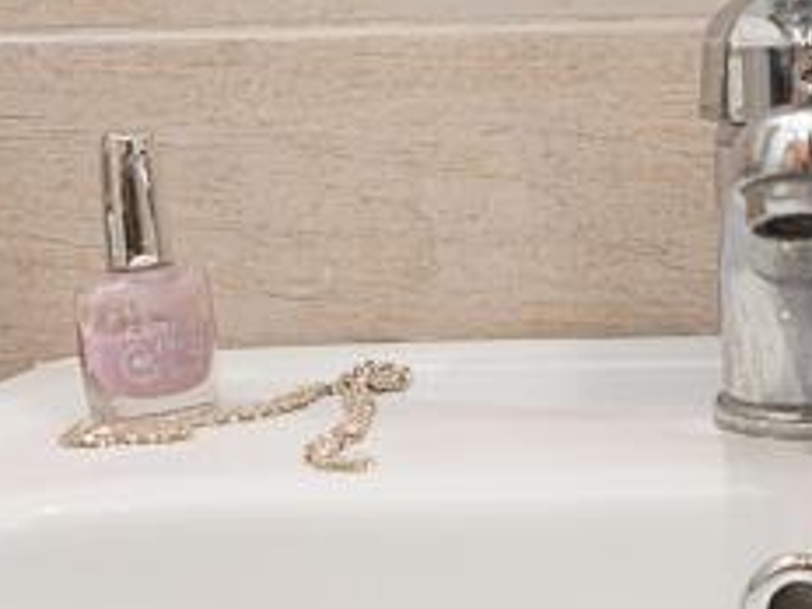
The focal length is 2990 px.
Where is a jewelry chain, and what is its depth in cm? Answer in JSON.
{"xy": [281, 404], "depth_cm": 78.0}
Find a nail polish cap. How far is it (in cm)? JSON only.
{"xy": [131, 204], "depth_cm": 75.5}
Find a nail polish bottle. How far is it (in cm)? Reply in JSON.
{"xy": [141, 302], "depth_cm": 75.4}
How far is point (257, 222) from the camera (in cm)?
82.5
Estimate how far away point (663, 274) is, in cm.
82.1
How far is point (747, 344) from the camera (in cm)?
72.4
